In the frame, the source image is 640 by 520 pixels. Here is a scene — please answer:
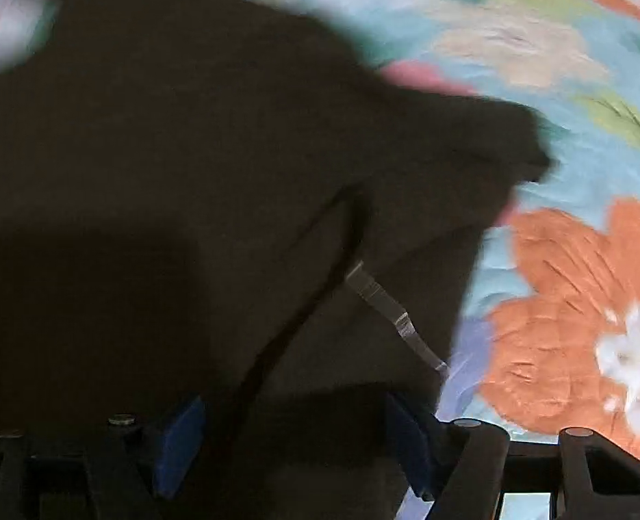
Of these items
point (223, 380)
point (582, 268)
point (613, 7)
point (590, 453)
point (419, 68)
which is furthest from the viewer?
point (613, 7)

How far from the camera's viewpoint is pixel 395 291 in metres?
0.190

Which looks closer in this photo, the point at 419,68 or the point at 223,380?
the point at 223,380

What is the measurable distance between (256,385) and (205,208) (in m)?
0.079

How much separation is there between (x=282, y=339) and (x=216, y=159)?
0.093 meters

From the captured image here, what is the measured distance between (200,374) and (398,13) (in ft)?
1.008

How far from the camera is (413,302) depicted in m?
0.190

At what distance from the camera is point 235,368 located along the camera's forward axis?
15.2 centimetres

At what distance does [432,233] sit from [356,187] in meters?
0.035

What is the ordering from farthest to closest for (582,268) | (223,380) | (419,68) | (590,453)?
(419,68), (582,268), (223,380), (590,453)

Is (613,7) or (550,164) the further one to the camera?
(613,7)

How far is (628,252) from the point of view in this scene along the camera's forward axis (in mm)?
222

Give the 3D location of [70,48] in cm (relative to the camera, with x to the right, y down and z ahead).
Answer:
(-16.3, -14.4, 29.6)

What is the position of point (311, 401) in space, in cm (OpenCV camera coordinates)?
(-0.2, 4.1, 14.4)

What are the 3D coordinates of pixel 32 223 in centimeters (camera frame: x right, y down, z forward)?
(-11.5, -1.6, 18.5)

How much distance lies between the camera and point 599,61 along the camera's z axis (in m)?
0.335

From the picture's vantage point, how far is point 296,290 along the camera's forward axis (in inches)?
6.92

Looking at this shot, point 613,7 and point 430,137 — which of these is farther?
point 613,7

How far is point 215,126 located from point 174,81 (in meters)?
0.059

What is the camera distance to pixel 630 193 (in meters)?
0.247

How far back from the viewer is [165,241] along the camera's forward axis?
0.180 meters

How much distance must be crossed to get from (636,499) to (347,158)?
0.178 meters

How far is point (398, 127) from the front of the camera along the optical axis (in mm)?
232
